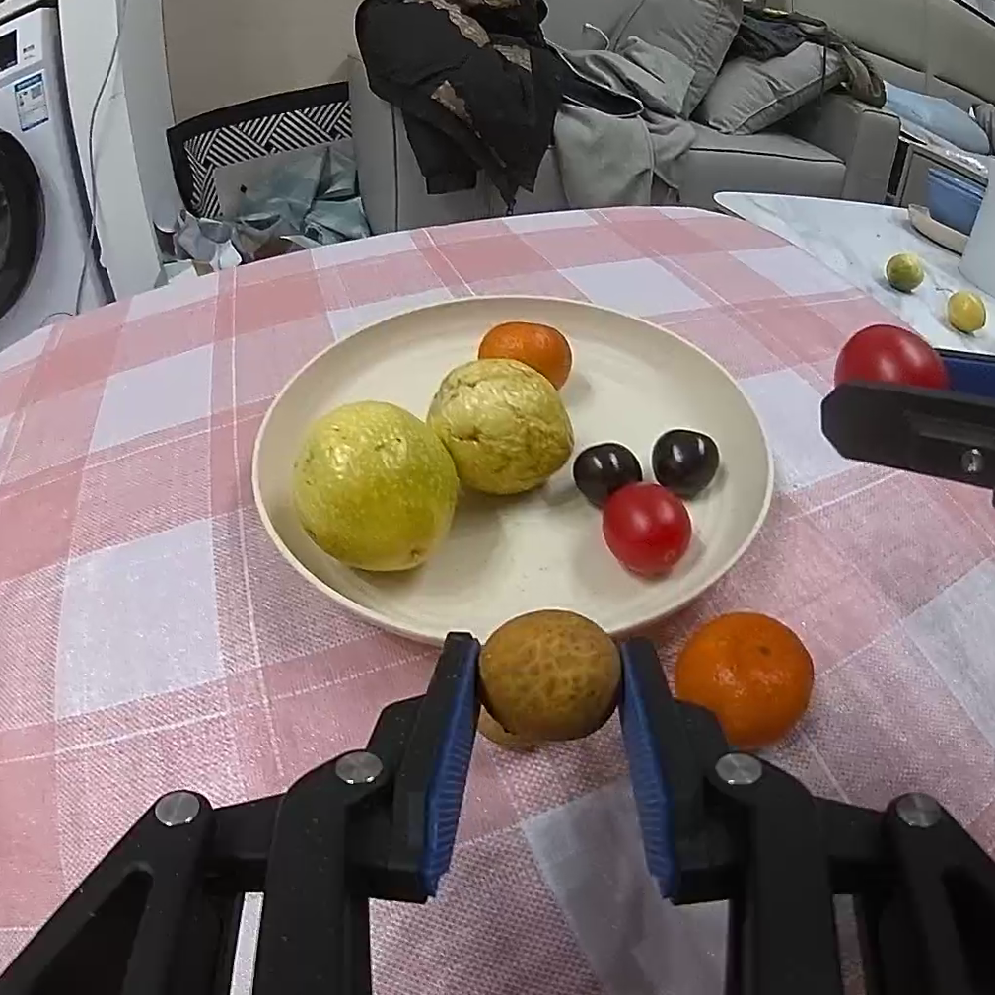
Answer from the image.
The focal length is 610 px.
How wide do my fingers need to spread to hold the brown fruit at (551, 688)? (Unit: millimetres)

The brown fruit at (551, 688): about 27 millimetres.

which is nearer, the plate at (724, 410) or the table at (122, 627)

Should be the table.

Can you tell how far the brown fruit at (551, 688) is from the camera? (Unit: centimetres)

Roughly 10.8 centimetres from the viewpoint.

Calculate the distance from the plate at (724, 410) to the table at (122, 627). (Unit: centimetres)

About 25.3 centimetres.

